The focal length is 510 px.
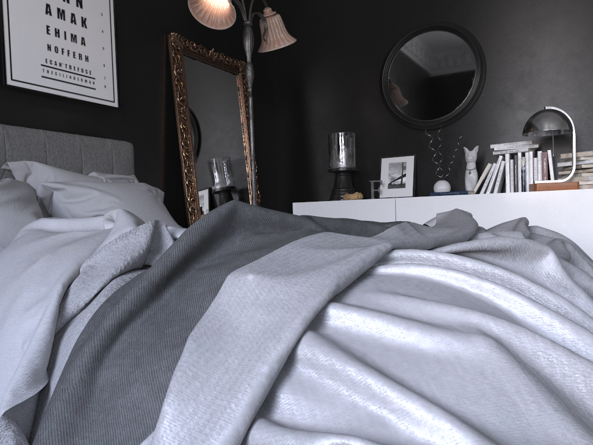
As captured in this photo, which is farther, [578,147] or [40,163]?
[578,147]

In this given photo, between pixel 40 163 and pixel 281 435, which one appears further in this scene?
pixel 40 163

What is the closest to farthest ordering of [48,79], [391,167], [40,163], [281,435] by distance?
1. [281,435]
2. [40,163]
3. [48,79]
4. [391,167]

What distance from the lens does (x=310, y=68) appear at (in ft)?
16.6

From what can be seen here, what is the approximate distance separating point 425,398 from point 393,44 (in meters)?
4.45

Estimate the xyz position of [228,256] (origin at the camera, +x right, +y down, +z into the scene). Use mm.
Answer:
(-145, 50, 1092)

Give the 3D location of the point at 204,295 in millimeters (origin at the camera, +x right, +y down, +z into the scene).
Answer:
(-166, 114, 931)

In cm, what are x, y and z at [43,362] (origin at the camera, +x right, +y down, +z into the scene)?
(-48, 25, 98)

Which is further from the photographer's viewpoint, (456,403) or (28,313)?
(28,313)

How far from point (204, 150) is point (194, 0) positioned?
3.83ft

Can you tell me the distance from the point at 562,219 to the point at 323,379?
10.8 ft

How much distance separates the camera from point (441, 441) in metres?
0.60

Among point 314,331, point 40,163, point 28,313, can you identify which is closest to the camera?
point 314,331

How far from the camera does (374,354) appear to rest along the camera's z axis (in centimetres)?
74

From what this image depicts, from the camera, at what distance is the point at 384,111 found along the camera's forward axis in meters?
4.71

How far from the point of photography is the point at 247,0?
4852 mm

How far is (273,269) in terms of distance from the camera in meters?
0.93

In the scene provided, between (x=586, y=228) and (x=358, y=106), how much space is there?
2.28 meters

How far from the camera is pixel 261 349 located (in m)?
0.75

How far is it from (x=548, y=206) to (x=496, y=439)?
10.7 feet

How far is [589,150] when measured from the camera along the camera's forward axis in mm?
3939

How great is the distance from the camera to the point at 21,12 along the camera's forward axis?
9.29ft

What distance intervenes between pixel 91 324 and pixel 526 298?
78cm
